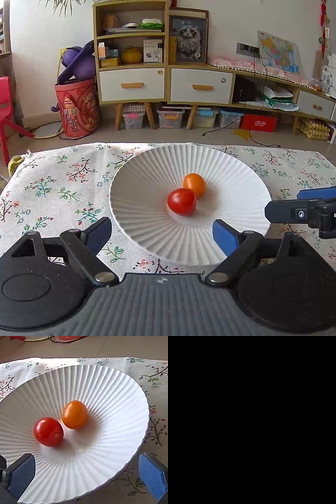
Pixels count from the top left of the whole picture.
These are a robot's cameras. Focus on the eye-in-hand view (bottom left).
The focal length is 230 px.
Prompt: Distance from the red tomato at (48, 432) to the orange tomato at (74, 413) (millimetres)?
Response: 38 millimetres.

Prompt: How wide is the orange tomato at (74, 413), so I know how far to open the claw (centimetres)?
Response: 3.4 centimetres.

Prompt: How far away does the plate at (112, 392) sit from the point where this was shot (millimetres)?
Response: 287 millimetres.

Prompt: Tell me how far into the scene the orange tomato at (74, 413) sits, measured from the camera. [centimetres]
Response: 27.2 centimetres.

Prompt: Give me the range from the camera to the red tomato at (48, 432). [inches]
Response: 10.2 inches.

